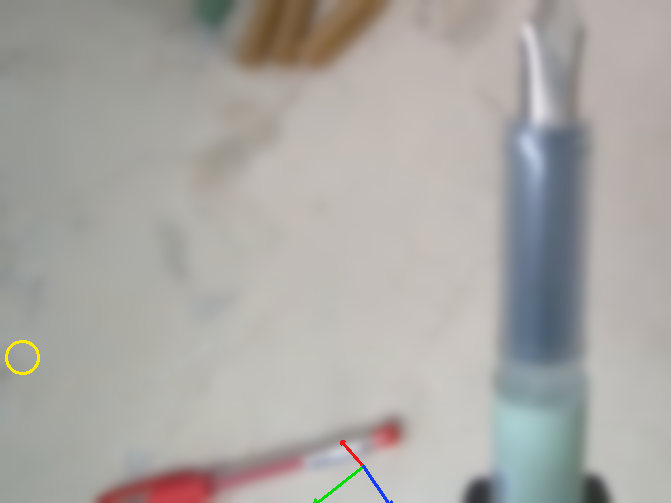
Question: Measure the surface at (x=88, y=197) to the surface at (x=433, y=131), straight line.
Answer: About 8.3 in.

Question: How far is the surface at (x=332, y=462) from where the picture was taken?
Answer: Close to 10.4 in.

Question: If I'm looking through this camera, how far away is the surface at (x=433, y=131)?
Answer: Roughly 11.1 in from the viewpoint.

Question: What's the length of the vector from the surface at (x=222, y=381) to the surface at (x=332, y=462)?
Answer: Around 2.9 in.

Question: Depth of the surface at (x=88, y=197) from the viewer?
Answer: It's roughly 15.7 in from the lens.

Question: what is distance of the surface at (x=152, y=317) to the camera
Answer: Around 13.7 in.

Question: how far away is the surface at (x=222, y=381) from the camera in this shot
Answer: I'd say 12.3 in.

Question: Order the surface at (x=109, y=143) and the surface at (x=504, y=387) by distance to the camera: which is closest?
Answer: The closer one is the surface at (x=504, y=387).

